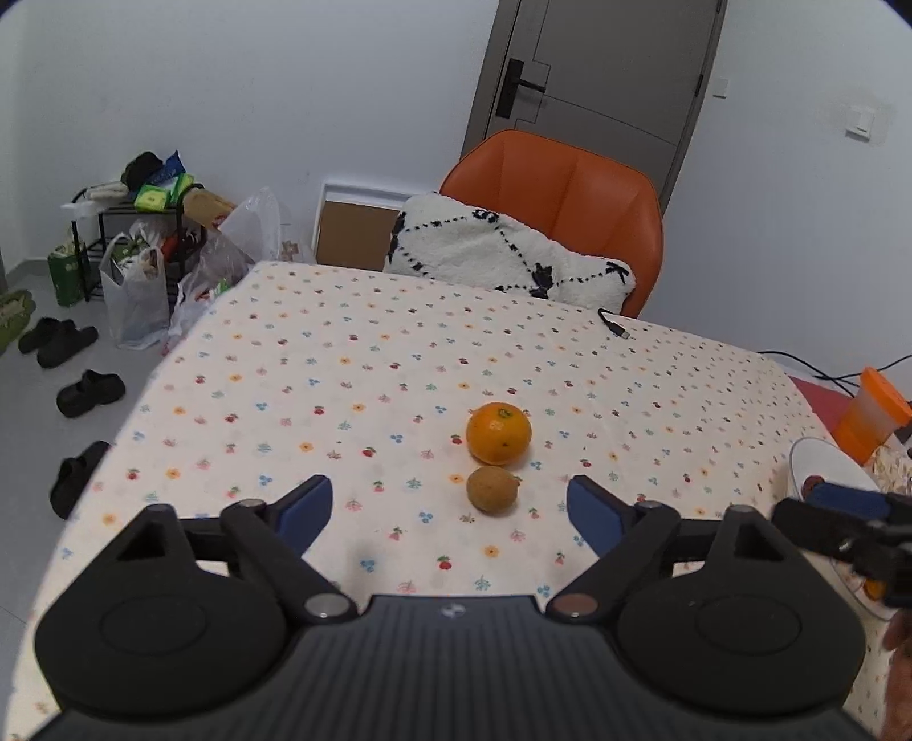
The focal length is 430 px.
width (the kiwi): 3 centimeters.
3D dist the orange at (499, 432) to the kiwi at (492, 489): 3 centimeters.
